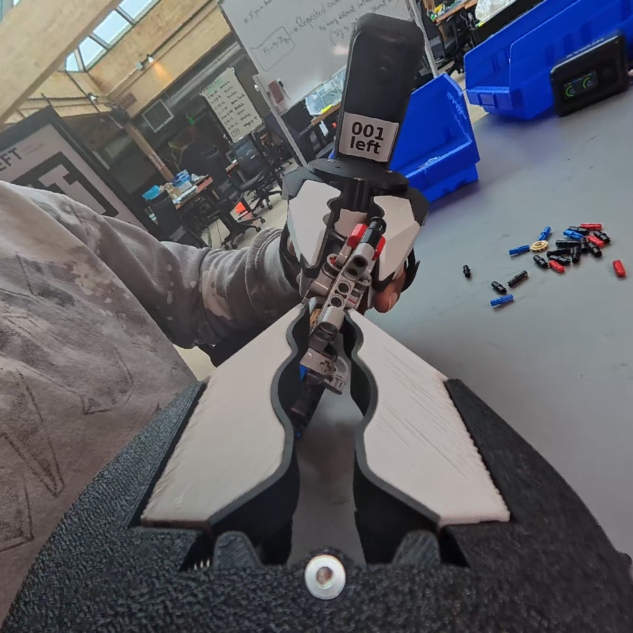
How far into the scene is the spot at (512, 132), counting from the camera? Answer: 551 mm
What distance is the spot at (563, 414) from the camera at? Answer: 183 mm
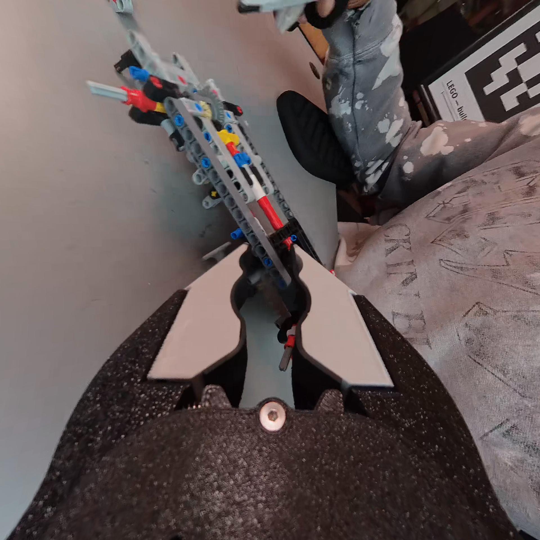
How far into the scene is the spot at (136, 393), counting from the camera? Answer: 59 mm
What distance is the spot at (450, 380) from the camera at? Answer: 181 mm
